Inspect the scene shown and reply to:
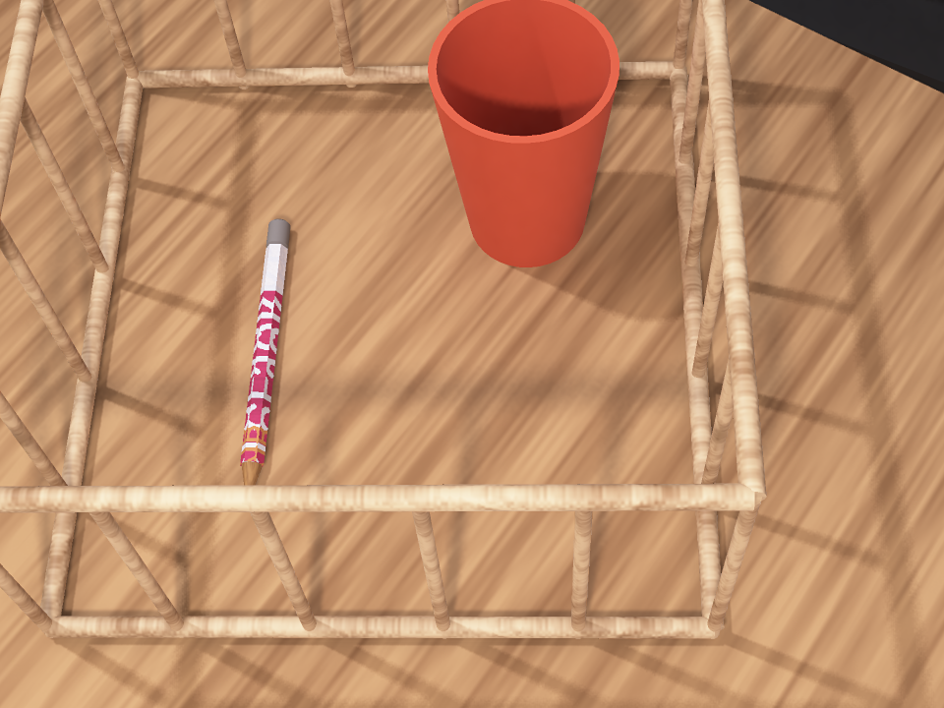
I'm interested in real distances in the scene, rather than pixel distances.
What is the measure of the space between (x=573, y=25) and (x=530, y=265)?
0.327ft

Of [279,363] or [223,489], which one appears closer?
[223,489]

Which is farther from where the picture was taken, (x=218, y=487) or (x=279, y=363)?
(x=279, y=363)

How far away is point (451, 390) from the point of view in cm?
56.2

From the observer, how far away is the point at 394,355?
22.48 inches

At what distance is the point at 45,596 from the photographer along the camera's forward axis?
1.711 feet

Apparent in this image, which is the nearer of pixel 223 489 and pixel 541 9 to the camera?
pixel 223 489

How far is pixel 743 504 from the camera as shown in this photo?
15.98 inches

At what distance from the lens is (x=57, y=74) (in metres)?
0.646

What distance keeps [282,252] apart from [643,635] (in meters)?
0.208

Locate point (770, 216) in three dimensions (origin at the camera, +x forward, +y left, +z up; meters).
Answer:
(0.593, -0.119, 0.055)

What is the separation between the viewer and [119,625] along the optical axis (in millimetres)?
515

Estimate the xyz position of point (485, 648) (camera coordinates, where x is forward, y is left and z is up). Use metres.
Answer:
(0.514, -0.005, -0.102)

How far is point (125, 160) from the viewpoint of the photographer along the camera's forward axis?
0.612m

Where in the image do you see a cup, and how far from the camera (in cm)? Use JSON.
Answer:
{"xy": [524, 93], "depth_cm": 56.8}

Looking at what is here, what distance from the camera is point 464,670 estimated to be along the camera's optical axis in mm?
510

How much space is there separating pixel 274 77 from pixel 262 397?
15.3 cm

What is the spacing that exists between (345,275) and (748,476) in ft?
0.755
